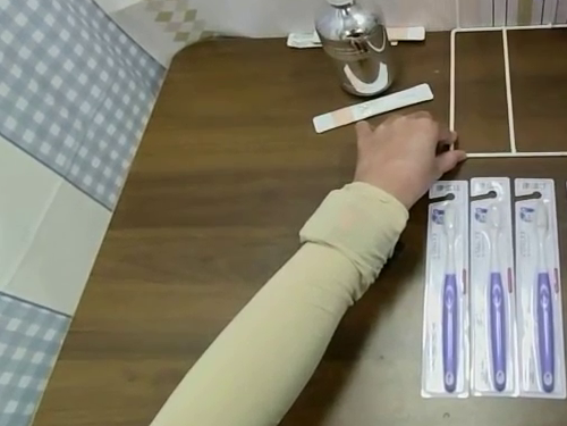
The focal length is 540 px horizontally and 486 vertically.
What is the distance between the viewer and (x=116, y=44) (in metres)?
0.685

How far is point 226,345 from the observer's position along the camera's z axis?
0.416m

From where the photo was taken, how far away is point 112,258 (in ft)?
2.096

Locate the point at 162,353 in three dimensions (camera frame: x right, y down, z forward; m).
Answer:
(-0.104, 0.141, 0.580)

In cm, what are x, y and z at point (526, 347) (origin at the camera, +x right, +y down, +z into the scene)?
(20.7, 13.3, 45.3)

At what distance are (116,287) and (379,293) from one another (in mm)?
262

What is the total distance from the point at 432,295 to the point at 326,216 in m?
0.142

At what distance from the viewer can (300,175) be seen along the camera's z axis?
2.028ft

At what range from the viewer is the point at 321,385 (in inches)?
20.14

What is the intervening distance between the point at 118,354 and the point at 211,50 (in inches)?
16.16

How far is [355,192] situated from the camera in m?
0.462

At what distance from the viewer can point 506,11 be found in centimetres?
59.7

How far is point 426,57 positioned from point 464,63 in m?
0.051

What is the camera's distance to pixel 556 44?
59.4cm

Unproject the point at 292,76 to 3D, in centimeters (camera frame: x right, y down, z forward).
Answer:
(0.9, -18.7, 68.5)

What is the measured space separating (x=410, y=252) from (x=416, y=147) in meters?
0.121

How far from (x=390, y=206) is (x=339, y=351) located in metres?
0.161

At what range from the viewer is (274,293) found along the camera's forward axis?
1.409ft
